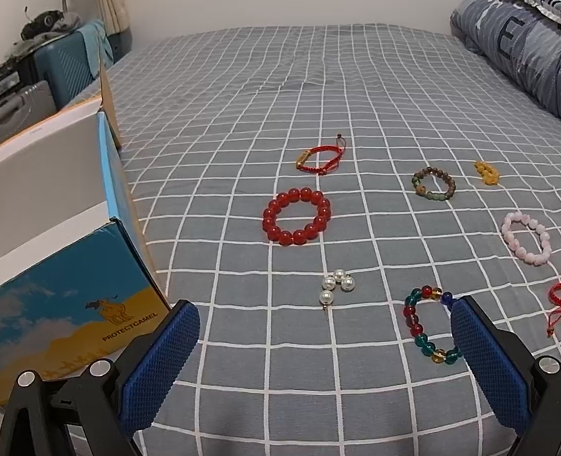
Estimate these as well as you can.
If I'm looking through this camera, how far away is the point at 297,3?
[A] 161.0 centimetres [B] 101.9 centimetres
[B] 101.9 centimetres
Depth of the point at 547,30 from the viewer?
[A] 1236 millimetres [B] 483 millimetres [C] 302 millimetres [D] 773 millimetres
[B] 483 millimetres
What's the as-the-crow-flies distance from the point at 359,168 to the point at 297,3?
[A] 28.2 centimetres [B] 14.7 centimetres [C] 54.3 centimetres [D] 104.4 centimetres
[D] 104.4 centimetres
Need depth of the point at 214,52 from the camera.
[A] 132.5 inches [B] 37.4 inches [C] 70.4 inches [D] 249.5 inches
[B] 37.4 inches
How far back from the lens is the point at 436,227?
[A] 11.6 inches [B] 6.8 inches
[A] 11.6 inches
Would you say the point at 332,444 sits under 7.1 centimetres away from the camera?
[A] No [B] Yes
[A] No
